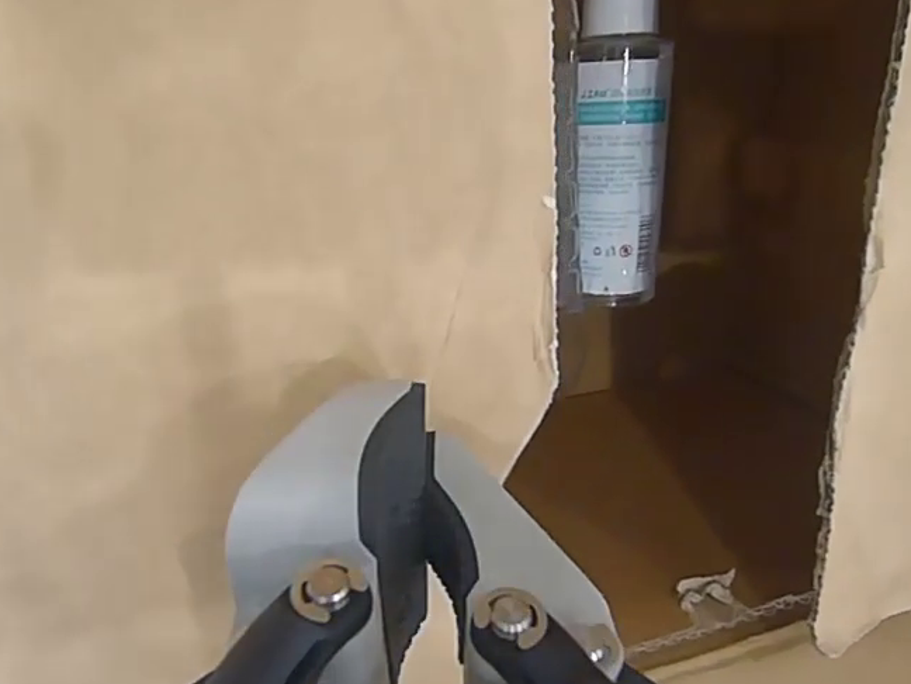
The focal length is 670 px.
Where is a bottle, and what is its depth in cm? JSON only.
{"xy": [624, 61], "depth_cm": 23.1}
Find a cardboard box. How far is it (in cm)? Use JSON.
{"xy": [118, 55], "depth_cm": 9.4}
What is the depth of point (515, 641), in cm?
8.7
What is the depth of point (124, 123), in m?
0.098
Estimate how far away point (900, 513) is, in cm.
16.4
